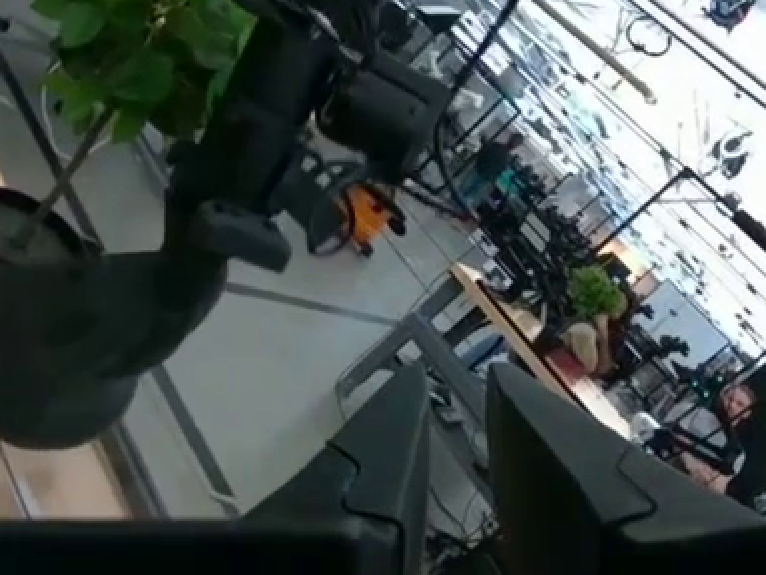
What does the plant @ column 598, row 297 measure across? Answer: 0.20 meters
